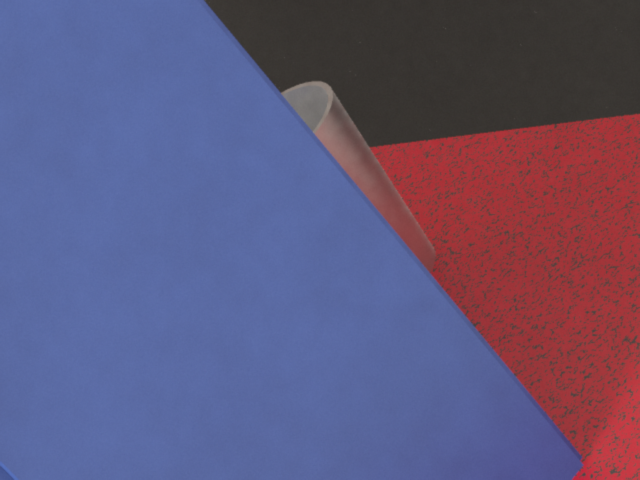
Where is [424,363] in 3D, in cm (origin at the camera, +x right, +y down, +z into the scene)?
(4.4, 5.2, 98.6)

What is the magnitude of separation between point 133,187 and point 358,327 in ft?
0.40

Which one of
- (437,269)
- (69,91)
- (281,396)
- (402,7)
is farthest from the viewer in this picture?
(402,7)

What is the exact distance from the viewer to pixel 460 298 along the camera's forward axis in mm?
1202

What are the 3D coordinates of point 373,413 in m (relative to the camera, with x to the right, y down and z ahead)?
(0.022, 0.072, 0.975)

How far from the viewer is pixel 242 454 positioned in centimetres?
94.4

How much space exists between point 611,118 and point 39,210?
1.449ft

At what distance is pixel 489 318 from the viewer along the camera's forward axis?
46.10 inches

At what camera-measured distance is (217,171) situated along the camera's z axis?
925mm

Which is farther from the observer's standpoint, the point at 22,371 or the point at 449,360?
the point at 449,360

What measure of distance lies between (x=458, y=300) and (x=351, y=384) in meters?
0.24

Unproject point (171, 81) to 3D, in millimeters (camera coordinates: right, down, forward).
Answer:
(-58, -61, 910)

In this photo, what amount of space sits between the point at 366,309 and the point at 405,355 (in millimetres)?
28

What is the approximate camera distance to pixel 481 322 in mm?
1173

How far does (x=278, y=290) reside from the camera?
0.94m

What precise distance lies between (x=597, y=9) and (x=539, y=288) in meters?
0.54

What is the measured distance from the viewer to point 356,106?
192.1cm

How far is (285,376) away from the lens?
3.119ft

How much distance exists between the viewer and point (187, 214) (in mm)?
920

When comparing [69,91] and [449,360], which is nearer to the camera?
[69,91]

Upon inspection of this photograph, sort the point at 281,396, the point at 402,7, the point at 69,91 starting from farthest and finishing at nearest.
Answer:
the point at 402,7 > the point at 281,396 > the point at 69,91

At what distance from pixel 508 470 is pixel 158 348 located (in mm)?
182
